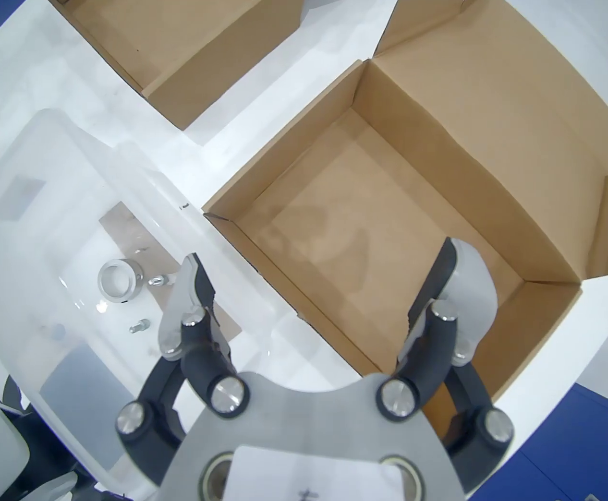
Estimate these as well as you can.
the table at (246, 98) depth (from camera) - 27.6 cm
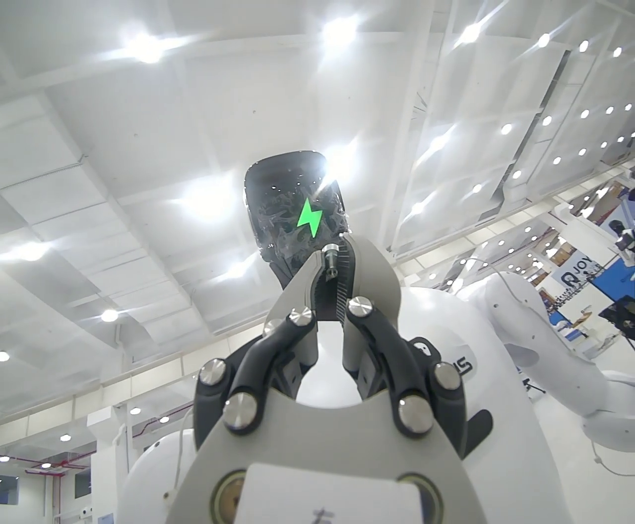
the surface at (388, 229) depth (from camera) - 456.2 cm
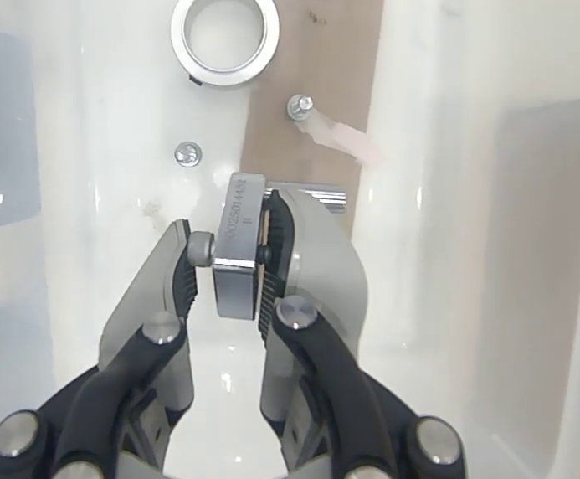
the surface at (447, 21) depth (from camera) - 20.4 cm
